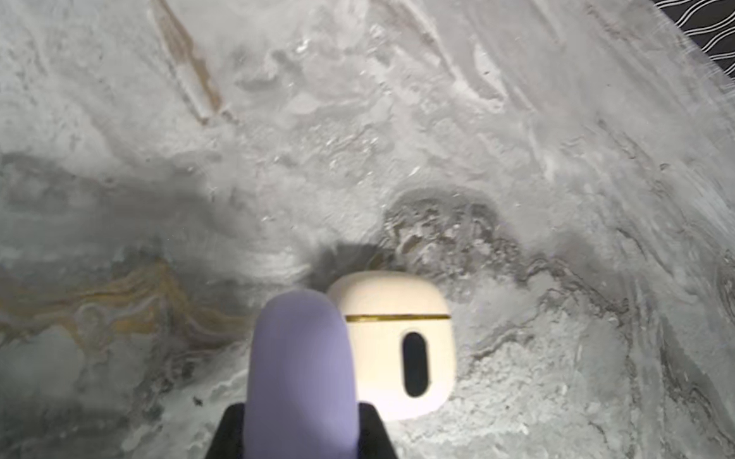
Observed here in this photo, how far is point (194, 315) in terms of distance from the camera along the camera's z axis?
0.413ft

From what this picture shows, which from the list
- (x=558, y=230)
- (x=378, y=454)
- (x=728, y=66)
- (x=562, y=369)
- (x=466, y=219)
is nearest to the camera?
(x=378, y=454)

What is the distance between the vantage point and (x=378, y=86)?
0.198 m

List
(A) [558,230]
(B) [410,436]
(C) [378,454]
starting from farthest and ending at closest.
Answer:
(A) [558,230] > (B) [410,436] > (C) [378,454]

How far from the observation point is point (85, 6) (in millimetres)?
118

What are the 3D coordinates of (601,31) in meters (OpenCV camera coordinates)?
(0.203, -0.165, 0.394)

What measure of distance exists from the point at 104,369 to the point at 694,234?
0.466 metres

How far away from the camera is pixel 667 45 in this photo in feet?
1.675

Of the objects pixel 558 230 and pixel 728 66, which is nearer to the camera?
pixel 558 230

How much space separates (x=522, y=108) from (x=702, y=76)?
17.05 inches

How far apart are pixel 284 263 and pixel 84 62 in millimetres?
88

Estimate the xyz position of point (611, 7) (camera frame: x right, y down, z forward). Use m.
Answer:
(0.230, -0.200, 0.427)

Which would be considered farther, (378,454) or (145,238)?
(145,238)

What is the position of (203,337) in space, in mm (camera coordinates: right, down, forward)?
(-50, 30, 127)

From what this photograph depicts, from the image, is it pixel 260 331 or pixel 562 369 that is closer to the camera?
pixel 260 331

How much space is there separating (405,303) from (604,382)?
0.569 ft

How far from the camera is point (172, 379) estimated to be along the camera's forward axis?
0.119 meters

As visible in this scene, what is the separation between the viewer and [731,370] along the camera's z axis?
38.9 centimetres

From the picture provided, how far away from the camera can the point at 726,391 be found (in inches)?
14.68

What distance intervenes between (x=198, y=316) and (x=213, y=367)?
0.015 metres

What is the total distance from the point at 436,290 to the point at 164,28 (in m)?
0.132

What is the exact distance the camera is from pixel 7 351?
0.312ft

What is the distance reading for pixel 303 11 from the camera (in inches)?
6.98
